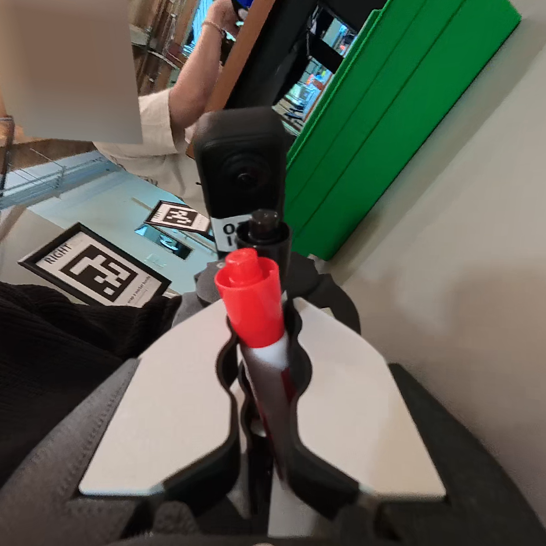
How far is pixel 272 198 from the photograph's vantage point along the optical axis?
0.201m

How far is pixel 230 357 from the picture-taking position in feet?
0.323

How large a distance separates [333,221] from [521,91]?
193 mm

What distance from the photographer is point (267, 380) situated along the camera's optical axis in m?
0.117

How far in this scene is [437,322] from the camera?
19.6cm

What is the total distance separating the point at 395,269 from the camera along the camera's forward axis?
0.278 metres

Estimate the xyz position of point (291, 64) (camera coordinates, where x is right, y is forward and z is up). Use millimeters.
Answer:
(74, 1622, 844)

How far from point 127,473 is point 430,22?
0.396 metres

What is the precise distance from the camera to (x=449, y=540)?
52mm

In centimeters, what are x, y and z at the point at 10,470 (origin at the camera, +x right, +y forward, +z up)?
(-18.2, 22.4, -13.7)

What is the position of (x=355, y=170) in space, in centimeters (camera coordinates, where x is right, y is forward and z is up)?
(8.6, 38.9, 10.1)

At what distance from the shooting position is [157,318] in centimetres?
42.7

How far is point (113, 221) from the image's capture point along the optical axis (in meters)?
4.815

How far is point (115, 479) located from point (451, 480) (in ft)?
0.207

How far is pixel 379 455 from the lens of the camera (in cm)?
6.7
